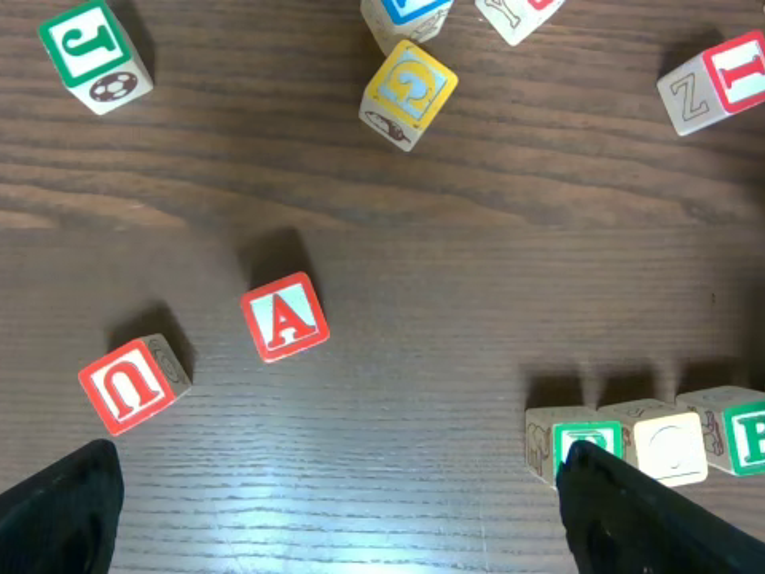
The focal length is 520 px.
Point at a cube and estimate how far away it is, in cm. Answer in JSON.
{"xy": [408, 90], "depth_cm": 21.7}
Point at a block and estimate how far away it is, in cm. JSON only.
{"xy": [86, 42], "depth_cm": 21.1}
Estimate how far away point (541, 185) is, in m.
0.250
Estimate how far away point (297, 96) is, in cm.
24.6
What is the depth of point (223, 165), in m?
0.244
